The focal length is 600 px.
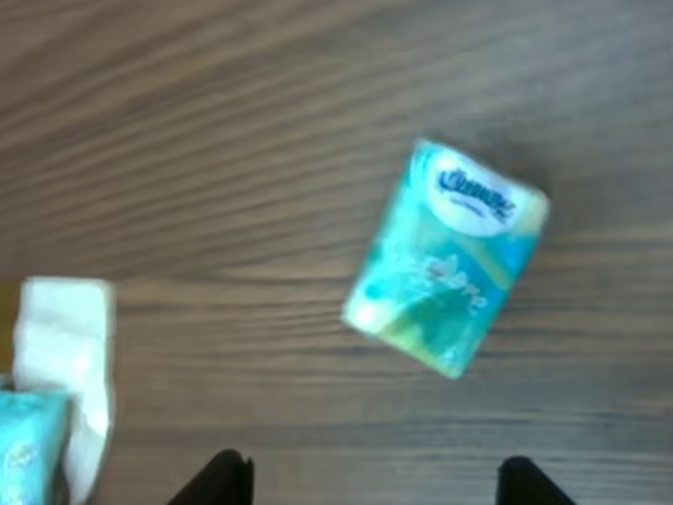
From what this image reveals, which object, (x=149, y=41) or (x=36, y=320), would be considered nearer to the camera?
(x=149, y=41)

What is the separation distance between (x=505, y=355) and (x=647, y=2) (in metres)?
0.14

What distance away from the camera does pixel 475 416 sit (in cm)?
24.4

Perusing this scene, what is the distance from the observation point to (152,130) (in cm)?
27.3

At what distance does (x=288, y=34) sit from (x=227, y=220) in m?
0.08

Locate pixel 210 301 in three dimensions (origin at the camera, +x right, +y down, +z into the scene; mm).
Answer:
(-56, 22, 274)

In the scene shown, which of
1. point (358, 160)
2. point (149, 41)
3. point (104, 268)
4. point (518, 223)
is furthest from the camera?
point (104, 268)

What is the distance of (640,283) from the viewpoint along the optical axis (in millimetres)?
218

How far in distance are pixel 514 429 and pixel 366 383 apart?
0.07m

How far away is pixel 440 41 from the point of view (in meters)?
0.23

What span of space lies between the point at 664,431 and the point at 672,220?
83 millimetres

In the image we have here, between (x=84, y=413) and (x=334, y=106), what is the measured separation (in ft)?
0.61

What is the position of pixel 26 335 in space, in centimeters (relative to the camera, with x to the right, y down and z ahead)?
(-14.6, 3.9, 29.8)

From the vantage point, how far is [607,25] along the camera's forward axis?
21.1 centimetres

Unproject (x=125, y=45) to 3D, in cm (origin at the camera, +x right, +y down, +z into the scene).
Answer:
(-9.1, -9.0, 27.1)

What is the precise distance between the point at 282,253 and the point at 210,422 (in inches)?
3.49

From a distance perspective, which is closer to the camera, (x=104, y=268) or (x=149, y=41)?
(x=149, y=41)

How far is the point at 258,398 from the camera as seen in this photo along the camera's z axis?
0.27m

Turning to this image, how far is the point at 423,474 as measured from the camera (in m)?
0.25

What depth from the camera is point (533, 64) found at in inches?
8.68

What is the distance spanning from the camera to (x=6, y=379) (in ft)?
0.97

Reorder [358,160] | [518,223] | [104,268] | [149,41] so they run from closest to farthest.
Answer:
[518,223] → [358,160] → [149,41] → [104,268]
